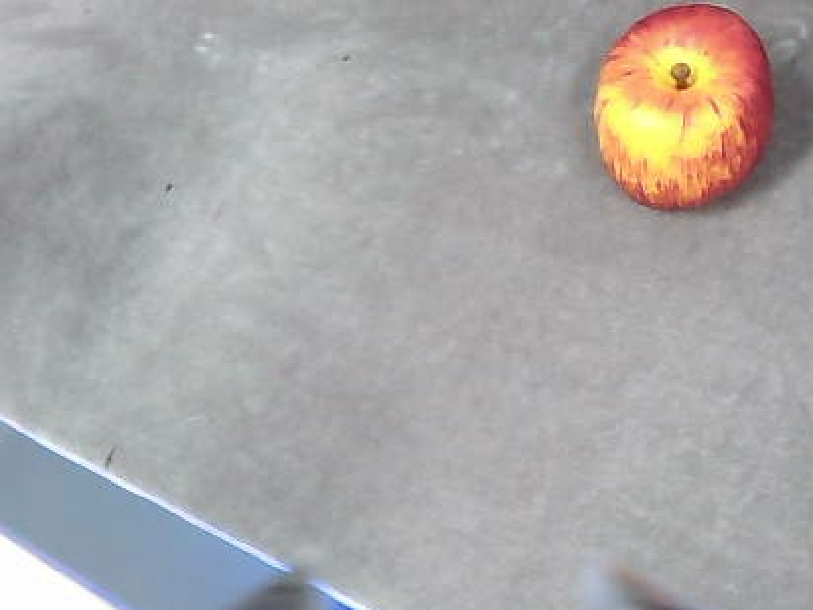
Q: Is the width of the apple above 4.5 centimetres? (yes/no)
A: Yes.
